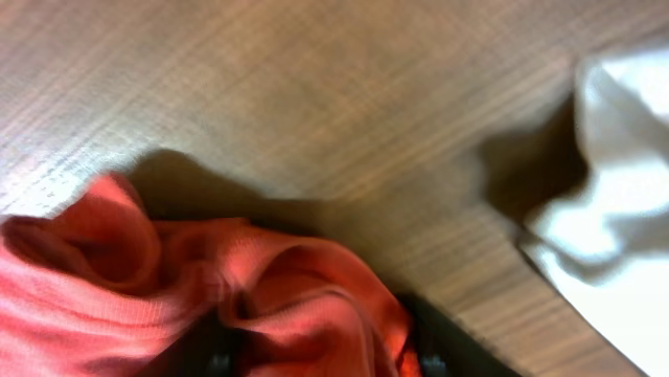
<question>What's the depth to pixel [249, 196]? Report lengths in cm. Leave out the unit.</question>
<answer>8.9</answer>
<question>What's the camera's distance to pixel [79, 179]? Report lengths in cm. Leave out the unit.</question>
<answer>9.1</answer>
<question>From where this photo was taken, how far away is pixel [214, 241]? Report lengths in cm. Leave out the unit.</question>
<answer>8.3</answer>
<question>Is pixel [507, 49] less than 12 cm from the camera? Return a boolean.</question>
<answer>True</answer>
